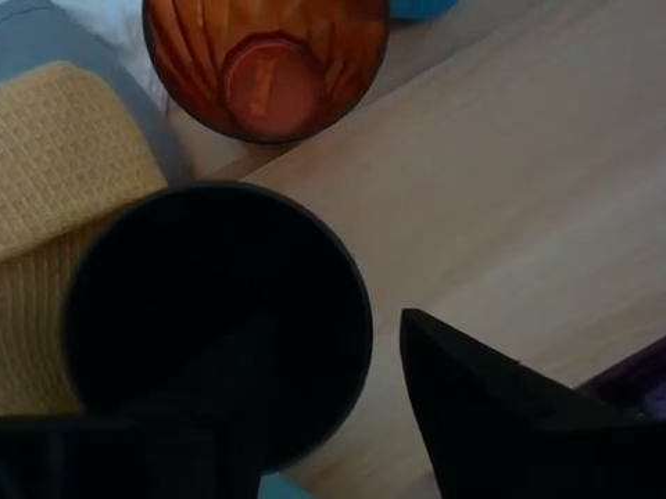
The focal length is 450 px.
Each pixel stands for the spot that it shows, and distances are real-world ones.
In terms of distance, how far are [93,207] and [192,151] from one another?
16.2 cm

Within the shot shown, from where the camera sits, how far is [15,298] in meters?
0.112

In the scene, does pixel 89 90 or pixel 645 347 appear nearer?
pixel 89 90

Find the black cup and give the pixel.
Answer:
[219,312]

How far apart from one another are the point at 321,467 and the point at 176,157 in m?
0.205

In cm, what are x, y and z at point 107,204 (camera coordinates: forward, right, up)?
(12.1, -6.3, 1.3)

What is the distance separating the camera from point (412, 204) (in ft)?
0.830

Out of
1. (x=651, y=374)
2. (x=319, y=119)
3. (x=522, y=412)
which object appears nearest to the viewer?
(x=522, y=412)

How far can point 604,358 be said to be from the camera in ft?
0.913

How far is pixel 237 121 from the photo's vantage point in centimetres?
16.2

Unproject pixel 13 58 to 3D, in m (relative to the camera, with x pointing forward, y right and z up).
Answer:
(0.228, -0.171, 0.102)

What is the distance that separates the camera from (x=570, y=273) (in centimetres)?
26.9

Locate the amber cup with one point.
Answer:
[267,63]

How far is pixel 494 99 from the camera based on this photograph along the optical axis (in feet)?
0.821

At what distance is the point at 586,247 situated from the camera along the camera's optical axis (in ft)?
0.879

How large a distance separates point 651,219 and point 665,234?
13 millimetres

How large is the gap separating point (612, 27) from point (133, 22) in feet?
0.870

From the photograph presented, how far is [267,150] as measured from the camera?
272mm

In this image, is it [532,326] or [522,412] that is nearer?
[522,412]
